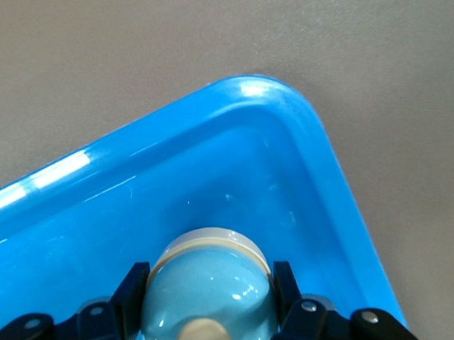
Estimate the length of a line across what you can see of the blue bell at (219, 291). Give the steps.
Real span ≈ 5.2 cm
Edge pixels: (146, 291), (273, 291)
Span in the image = 273 − 146 = 127 px
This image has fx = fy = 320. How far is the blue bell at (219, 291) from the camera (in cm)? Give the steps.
Distance = focal length × real span ÷ span in the image = 320 × 5.2 ÷ 127 = 13.1 cm
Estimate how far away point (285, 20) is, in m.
0.17
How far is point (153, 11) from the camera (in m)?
0.16
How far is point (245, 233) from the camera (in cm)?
18.2
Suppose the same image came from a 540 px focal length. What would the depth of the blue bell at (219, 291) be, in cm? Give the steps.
Distance = focal length × real span ÷ span in the image = 540 × 5.2 ÷ 127 = 22.1 cm
